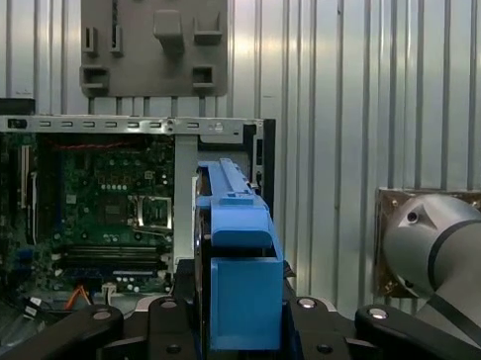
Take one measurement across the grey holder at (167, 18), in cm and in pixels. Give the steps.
Actual size ≈ 20.5 cm
Edges: (81, 18), (226, 18)
Size in the image = 226 − 81 = 145 px
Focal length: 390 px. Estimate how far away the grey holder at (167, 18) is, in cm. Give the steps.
Distance = focal length × actual size ÷ size in the image = 390 × 20.5 ÷ 145 = 55.1 cm
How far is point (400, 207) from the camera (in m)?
0.558
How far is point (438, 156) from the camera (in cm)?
57.6
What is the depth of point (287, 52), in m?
0.570
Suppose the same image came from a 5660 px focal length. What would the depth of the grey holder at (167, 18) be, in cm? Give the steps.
Distance = focal length × actual size ÷ size in the image = 5660 × 20.5 ÷ 145 = 800.2 cm
